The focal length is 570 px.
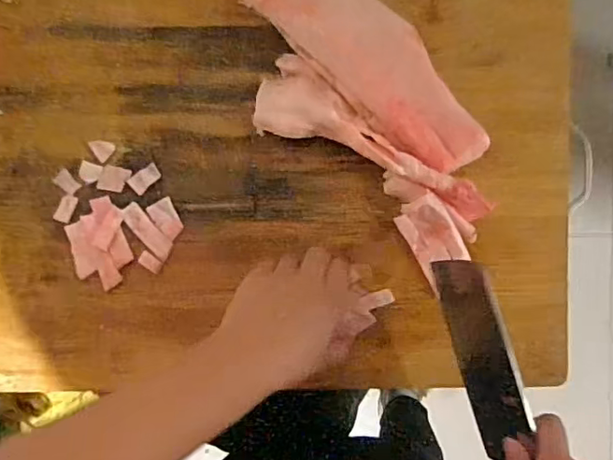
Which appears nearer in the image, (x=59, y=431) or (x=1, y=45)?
(x=59, y=431)

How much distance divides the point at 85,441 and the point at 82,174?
0.829 ft

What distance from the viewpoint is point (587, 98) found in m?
1.271

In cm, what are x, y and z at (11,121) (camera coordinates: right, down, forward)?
(-25.1, -9.1, 51.8)

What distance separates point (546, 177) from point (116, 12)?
1.307 ft

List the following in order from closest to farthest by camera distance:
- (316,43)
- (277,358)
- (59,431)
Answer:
(59,431) < (277,358) < (316,43)

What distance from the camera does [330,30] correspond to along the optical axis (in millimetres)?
470

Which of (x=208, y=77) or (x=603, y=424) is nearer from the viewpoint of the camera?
(x=208, y=77)

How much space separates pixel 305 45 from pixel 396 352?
0.272 meters

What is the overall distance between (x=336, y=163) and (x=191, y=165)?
0.417ft

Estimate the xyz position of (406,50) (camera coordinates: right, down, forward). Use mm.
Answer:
(82, -141, 467)

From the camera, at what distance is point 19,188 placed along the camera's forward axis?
0.515 metres

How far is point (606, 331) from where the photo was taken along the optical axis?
113.4cm

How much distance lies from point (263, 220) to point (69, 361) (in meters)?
0.209

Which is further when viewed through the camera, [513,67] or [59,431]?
[513,67]

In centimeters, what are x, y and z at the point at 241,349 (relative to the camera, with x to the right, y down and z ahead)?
(-4.8, 9.1, 42.7)

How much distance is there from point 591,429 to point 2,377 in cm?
105.4

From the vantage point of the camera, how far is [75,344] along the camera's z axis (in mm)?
500

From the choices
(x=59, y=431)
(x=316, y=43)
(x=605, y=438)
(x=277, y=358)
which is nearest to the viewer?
(x=59, y=431)

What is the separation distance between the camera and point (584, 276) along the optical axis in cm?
116.5

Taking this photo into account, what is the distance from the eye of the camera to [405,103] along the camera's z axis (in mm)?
474

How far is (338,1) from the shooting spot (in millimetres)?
470

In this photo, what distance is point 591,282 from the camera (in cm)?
116.5
